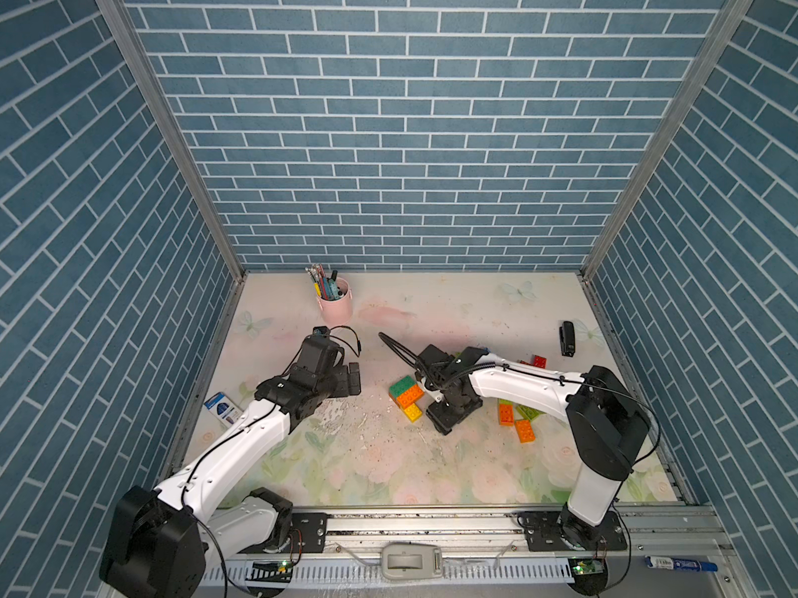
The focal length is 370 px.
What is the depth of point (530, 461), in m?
0.85
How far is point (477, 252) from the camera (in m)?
1.22
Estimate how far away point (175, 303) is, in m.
0.93
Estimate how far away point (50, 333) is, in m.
0.59
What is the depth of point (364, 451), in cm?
86.2
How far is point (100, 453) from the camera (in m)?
0.69
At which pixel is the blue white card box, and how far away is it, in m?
(212, 401), 0.923 m
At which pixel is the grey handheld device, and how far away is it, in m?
(400, 562), 0.699 m
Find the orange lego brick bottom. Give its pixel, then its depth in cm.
(525, 433), 87.3 cm
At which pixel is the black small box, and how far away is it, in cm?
(565, 334), 104.4 cm
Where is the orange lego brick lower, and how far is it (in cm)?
(506, 414), 90.8 cm
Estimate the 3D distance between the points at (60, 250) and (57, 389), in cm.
22.9
